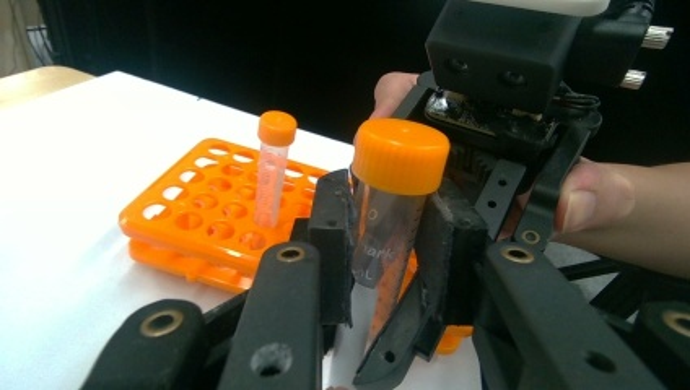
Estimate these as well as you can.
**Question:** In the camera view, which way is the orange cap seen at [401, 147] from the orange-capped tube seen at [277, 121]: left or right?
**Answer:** right

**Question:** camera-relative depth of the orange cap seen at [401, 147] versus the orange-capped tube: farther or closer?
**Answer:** closer

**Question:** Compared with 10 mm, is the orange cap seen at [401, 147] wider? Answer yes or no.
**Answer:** yes

